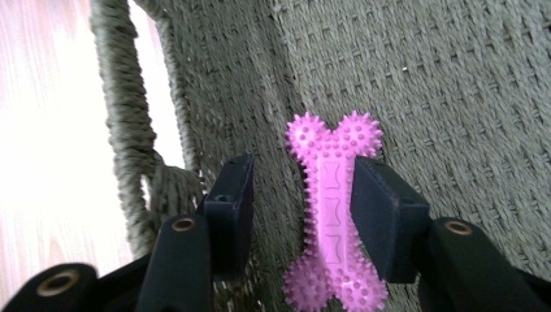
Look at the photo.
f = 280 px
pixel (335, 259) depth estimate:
148 mm
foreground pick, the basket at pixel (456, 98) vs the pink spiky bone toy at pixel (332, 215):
The pink spiky bone toy
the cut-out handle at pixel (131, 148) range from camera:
87 mm
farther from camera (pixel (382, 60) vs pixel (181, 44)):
Pixel (382, 60)
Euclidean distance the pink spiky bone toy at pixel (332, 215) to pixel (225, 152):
77 mm
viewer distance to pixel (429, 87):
179 mm
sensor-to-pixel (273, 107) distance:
198 mm
